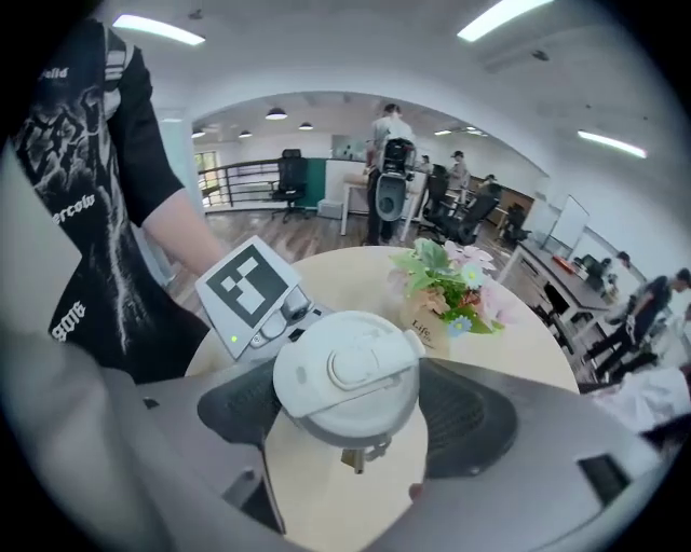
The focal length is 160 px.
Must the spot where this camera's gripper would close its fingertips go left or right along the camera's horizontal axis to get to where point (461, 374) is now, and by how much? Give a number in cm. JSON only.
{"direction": "right", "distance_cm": 5.3}

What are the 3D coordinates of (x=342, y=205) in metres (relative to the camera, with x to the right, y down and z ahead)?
(-0.119, -1.301, 2.771)

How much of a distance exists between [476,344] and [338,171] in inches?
124.78

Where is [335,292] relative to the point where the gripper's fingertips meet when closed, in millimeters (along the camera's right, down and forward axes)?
(-28, -16, 298)

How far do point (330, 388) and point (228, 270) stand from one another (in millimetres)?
115

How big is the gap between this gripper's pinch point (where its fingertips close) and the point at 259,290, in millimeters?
86

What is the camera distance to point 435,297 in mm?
242

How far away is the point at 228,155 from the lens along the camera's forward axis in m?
2.76

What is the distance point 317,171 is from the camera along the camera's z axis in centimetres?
265.9

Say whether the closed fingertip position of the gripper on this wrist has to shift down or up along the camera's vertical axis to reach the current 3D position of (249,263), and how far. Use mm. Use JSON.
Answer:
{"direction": "up", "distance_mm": 65}

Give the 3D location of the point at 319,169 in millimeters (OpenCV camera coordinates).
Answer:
(-556, -1983, 2637)

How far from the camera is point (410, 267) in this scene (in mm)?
240

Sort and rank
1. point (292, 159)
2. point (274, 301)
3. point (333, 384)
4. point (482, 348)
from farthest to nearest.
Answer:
point (292, 159) > point (482, 348) > point (274, 301) > point (333, 384)

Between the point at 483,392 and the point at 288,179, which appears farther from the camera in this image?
the point at 288,179

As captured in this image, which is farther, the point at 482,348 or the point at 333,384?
the point at 482,348

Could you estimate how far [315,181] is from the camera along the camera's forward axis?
276.4cm

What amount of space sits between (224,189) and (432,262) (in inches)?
175.50

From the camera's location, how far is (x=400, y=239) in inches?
98.76

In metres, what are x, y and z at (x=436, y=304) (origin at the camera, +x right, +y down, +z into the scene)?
(0.139, 0.043, 0.239)

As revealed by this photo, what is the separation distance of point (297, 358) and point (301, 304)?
7.3 centimetres

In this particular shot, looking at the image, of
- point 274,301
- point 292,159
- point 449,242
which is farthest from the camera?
point 292,159

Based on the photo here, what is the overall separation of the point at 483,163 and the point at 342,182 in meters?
3.62

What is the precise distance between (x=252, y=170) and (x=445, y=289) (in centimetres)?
410.3

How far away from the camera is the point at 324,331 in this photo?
0.321ft

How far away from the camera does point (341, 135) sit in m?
2.76

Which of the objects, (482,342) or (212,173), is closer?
(482,342)

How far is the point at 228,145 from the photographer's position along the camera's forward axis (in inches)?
103.21
